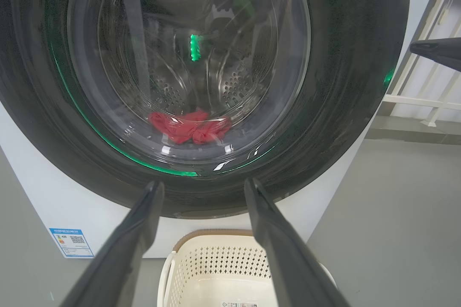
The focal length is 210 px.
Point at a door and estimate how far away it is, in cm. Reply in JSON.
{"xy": [23, 107], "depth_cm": 25.0}
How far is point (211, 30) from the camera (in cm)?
28.4
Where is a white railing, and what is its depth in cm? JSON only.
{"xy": [429, 100], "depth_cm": 130.4}
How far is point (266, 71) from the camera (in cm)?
31.2
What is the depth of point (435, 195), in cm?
85.3
